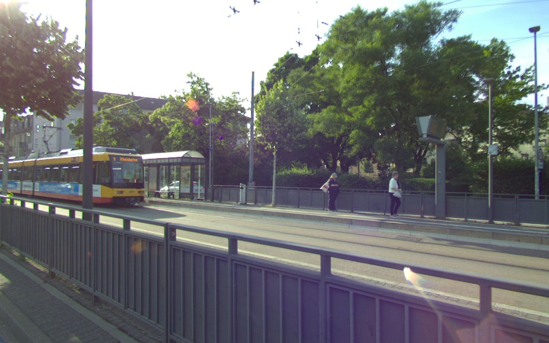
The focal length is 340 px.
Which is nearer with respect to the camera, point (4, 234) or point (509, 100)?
point (4, 234)

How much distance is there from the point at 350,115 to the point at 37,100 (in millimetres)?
19892

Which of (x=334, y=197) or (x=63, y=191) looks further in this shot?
(x=63, y=191)

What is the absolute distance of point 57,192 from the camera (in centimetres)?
2220

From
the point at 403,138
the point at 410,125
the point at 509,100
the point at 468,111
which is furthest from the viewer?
the point at 509,100

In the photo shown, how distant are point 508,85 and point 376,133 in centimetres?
1763

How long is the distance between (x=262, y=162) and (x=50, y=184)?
18.6 metres

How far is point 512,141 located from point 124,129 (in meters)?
43.8

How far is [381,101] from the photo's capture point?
65.5ft

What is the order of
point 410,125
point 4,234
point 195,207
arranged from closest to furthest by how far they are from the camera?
1. point 4,234
2. point 195,207
3. point 410,125

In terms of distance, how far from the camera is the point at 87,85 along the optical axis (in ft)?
13.2

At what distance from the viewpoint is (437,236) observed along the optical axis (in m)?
9.71

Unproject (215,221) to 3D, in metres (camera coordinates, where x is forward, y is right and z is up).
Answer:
(13.15, -2.25, -1.85)

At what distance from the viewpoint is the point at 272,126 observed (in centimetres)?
1583

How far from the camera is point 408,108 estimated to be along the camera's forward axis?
20708 mm

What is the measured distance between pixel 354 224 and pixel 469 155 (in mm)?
24252

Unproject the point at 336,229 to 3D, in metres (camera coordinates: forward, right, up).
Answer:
(11.25, 2.00, -1.84)

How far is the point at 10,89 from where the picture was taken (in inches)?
313

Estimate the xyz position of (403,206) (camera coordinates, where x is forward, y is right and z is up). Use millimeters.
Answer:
(13271, 4929, -1287)

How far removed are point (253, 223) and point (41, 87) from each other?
7.66 m

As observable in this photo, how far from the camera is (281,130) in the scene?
16158 mm

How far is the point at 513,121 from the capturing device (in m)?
35.9

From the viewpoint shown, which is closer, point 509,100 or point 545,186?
point 545,186
